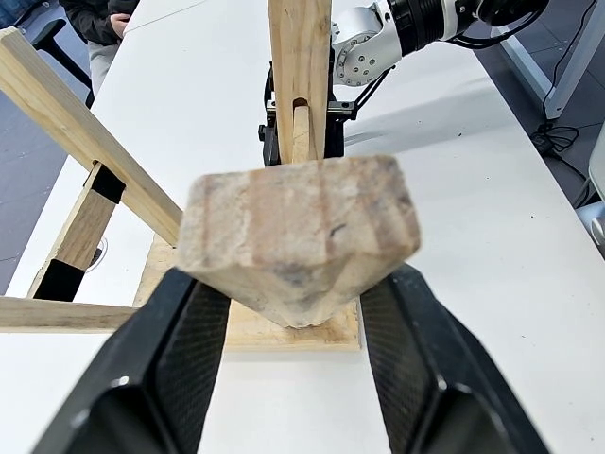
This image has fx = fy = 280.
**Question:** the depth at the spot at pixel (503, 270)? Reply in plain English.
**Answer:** Along the camera's viewing axis, the spot at pixel (503, 270) is 25.2 centimetres out.

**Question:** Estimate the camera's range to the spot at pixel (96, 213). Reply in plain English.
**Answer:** The range from the camera to the spot at pixel (96, 213) is 18.9 centimetres.

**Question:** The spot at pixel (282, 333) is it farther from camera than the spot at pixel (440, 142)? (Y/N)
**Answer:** N

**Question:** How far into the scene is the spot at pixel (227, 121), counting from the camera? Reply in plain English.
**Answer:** The spot at pixel (227, 121) lies at roughly 45.0 centimetres from the camera.

